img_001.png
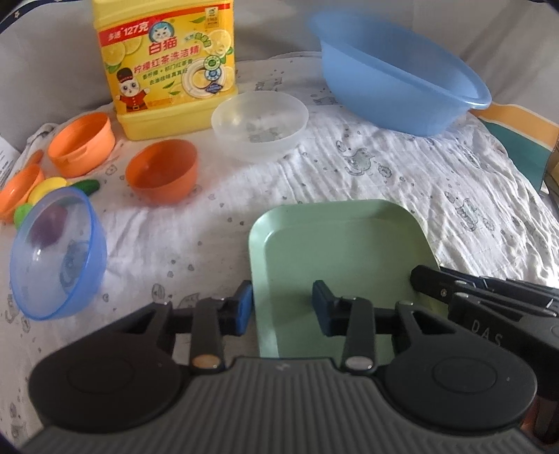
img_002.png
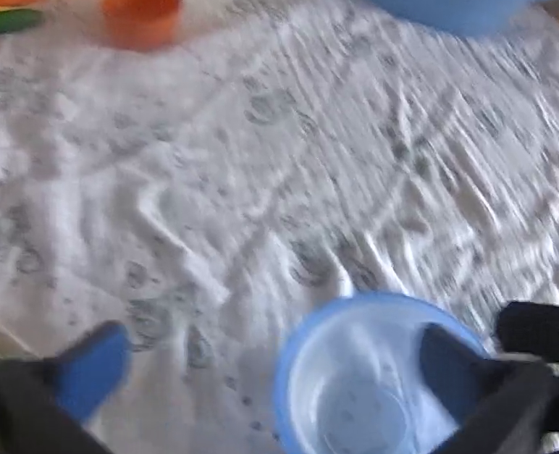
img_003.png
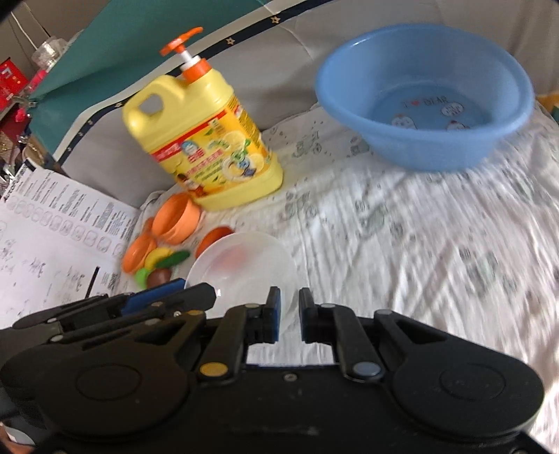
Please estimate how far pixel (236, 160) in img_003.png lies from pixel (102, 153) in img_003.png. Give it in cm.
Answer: That's roughly 44.5 centimetres.
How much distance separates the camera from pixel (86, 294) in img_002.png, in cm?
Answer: Depth: 26.5 centimetres.
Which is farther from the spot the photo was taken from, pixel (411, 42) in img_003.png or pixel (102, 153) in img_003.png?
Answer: The farther one is pixel (102, 153) in img_003.png.
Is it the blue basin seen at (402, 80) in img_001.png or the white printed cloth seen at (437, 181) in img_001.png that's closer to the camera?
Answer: The nearer one is the blue basin.
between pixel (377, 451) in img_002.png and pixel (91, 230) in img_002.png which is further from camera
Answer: Pixel (91, 230) in img_002.png is further.
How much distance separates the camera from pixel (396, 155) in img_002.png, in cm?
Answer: Estimated at 38.0 centimetres.
